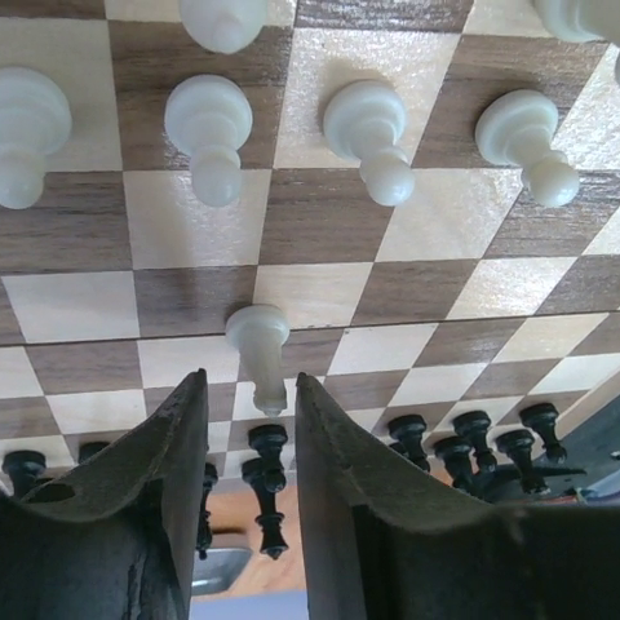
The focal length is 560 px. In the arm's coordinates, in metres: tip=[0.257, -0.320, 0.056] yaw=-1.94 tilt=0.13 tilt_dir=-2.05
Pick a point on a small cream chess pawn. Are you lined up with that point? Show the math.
Small cream chess pawn: pixel (518, 122)
Going straight down, the gripper lands at: (251, 378)
Gap right in the image ≈ 0.054 m
Gap up in the image ≈ 0.067 m
Image right, in the arm's axes = (cos(yaw), sin(yaw)) = (cos(-1.94), sin(-1.94)) = (-0.361, -0.933)
Image up, in the arm's axes = (-sin(yaw), cos(yaw)) = (0.933, -0.361)
Move = gap right × image right + gap up × image up = 0.054 × (-0.361, -0.933) + 0.067 × (0.933, -0.361) = (0.043, -0.075) m
New position = tip + move = (0.257, -0.320) + (0.043, -0.075) = (0.300, -0.395) m
Length of the move = √(0.043² + (-0.075)²) = 0.086 m
Lined up (within 0.02 m)? 0.086 ≥ 0.02, so no
